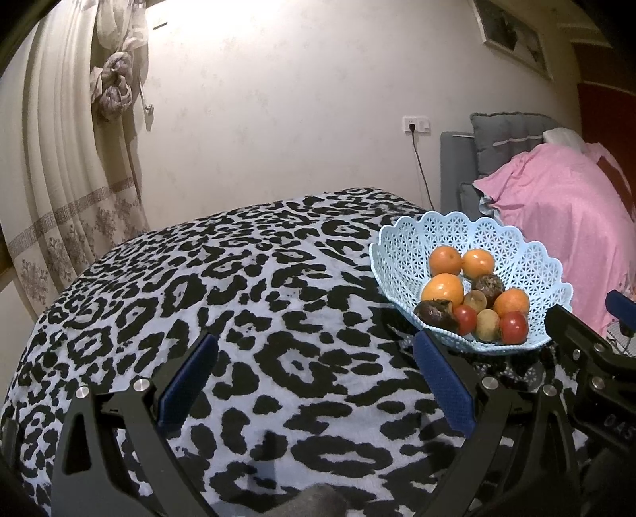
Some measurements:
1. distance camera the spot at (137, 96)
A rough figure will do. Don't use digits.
Thirty-one inches.
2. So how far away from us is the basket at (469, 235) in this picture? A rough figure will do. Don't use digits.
Eleven inches.
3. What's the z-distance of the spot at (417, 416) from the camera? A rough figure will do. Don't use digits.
Five inches.
